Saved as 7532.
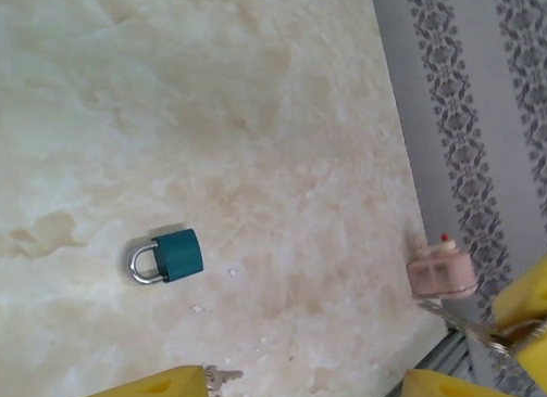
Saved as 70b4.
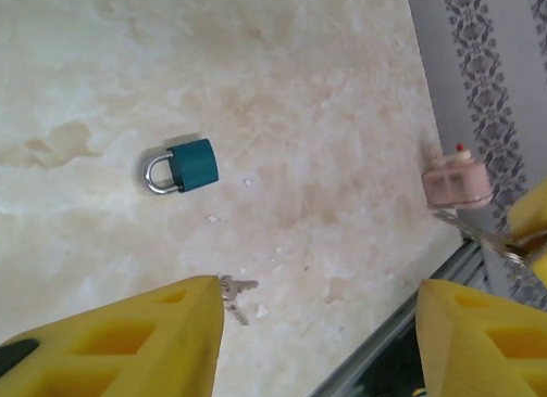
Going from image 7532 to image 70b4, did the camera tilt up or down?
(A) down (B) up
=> A
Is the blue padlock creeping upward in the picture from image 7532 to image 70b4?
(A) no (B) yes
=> B
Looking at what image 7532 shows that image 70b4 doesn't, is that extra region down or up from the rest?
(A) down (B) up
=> B
